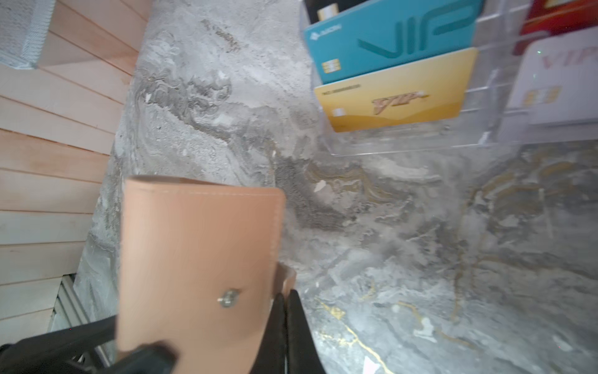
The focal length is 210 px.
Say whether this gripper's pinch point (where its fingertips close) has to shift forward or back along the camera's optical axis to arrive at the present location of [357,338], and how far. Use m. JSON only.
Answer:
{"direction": "forward", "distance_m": 0.062}

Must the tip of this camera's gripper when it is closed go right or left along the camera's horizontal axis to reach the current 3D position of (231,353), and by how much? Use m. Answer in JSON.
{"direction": "left", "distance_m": 0.026}

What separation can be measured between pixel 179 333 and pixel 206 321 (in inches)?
0.49

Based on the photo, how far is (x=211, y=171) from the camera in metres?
0.269

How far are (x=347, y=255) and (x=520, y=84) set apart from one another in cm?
13.8

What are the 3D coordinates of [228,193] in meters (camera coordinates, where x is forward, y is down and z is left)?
(0.088, 0.004, 0.024)

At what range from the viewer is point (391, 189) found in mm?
159

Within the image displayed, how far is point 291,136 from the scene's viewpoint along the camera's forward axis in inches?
8.42

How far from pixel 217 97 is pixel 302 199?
0.612 ft

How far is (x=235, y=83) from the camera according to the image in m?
0.271

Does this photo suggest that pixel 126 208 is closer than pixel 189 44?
Yes

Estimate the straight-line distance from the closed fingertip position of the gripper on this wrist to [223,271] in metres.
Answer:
0.030

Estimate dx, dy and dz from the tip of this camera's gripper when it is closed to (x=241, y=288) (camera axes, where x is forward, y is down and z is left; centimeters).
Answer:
(0.6, -0.3, 2.0)

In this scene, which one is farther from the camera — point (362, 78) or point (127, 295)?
point (362, 78)

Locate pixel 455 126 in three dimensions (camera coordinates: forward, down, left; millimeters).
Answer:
(144, -36, -118)

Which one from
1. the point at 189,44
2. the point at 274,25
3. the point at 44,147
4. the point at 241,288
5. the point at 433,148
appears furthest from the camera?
the point at 44,147

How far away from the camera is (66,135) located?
438 millimetres

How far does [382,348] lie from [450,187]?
0.115 m

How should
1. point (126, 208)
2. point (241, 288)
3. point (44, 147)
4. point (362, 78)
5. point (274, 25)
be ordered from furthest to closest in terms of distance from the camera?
1. point (44, 147)
2. point (274, 25)
3. point (362, 78)
4. point (241, 288)
5. point (126, 208)

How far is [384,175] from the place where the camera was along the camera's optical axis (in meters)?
0.163

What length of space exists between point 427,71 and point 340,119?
2.48 inches

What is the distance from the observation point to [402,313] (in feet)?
0.474

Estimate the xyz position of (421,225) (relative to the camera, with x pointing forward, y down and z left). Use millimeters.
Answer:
(146, 28, -96)

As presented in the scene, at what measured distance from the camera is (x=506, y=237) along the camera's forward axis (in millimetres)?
124

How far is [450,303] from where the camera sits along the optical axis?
5.21 inches

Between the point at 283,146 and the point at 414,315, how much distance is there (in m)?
0.167

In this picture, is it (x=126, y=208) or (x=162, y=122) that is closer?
(x=126, y=208)
